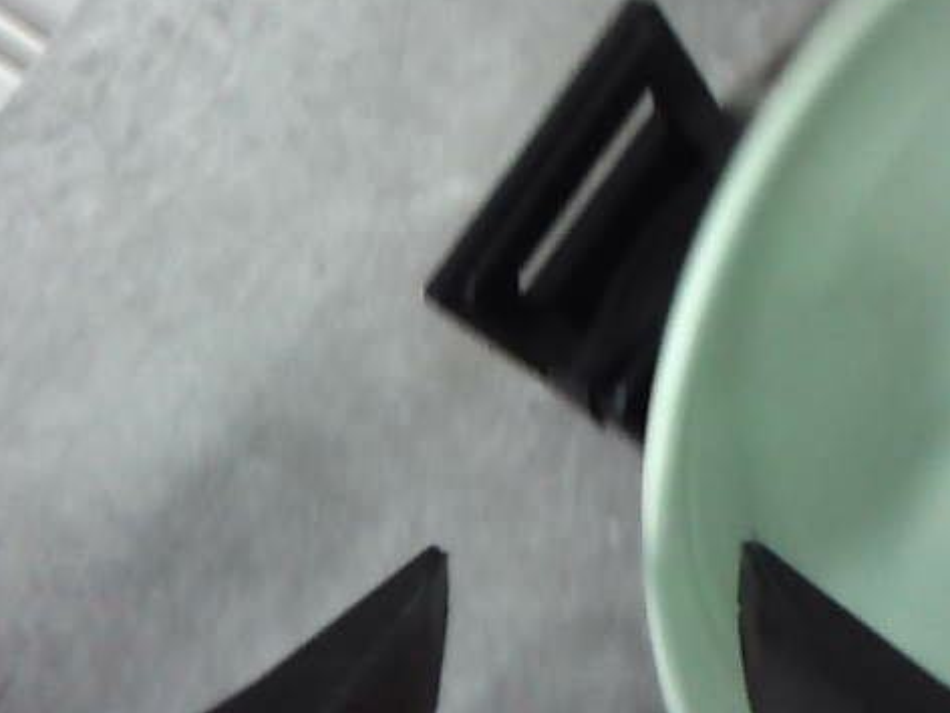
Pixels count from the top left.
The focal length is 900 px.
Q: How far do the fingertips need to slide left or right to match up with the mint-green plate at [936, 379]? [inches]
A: Right by 2.8 in
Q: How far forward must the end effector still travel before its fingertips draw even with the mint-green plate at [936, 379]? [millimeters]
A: ~71 mm
